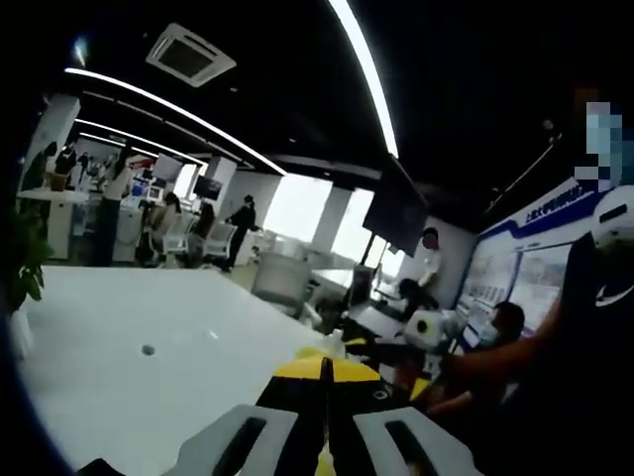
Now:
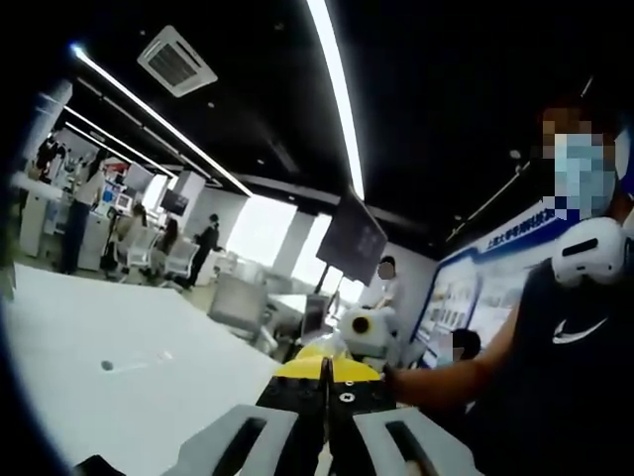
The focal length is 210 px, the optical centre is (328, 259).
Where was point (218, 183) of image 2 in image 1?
[250, 166]
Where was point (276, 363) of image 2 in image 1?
[323, 337]
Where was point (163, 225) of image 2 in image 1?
[198, 210]
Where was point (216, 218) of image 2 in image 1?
[251, 199]
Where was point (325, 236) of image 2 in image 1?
[370, 208]
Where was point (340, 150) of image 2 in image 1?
[373, 123]
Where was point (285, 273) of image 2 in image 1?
[325, 248]
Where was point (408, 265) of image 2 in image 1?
[448, 238]
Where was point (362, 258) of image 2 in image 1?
[407, 226]
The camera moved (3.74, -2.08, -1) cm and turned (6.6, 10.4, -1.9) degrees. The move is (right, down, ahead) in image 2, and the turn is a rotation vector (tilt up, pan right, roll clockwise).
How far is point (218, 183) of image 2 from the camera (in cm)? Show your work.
In image 1: (250, 166)
Lens distortion: too large to triangulate
Depth ≈ 547.1 cm
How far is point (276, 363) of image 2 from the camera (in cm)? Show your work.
In image 1: (323, 337)
Lens distortion: too large to triangulate
Depth ≈ 84.9 cm
